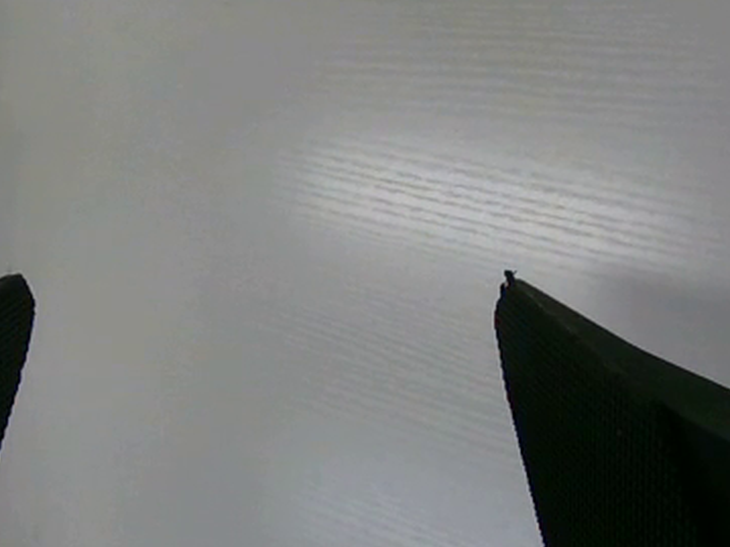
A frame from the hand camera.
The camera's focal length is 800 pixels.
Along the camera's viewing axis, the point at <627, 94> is 32 cm out.
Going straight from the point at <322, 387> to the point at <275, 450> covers 4 cm.
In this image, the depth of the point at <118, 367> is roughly 46 cm.
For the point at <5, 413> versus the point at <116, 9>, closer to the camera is the point at <5, 413>.
